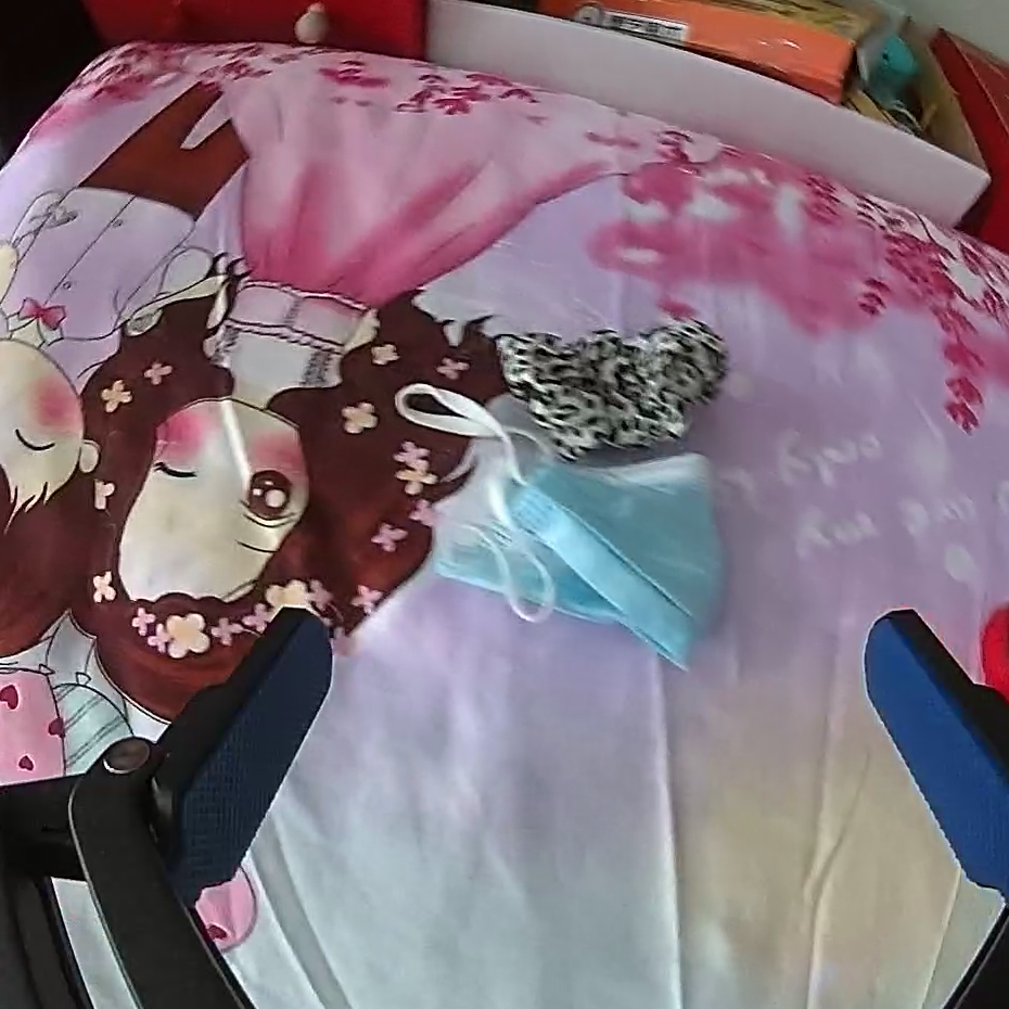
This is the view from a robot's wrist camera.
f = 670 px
Between the spotted scrunchie at (599, 391) and the blue face mask at (624, 547), the distance is 6.3 centimetres.
From the camera's viewpoint, the farther of the spotted scrunchie and the blue face mask is the spotted scrunchie.
At full length, the spotted scrunchie measures close to 7.5 centimetres.
The z-distance from the camera to the cartoon-print blanket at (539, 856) is 18.4 centimetres.
